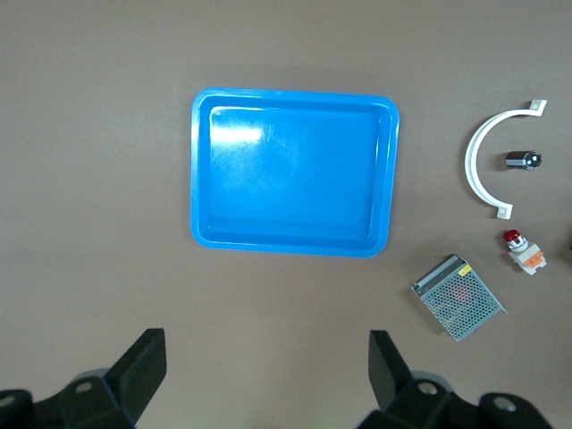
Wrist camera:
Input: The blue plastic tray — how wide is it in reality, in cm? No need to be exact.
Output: About 33 cm.
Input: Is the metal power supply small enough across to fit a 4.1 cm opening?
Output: Nope.
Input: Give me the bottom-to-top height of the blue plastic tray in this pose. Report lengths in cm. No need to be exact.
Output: About 3 cm.
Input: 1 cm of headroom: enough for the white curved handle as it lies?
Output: Nope.
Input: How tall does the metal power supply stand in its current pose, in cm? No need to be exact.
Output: About 4 cm.
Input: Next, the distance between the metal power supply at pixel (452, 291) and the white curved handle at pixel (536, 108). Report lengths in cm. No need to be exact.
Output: About 32 cm.
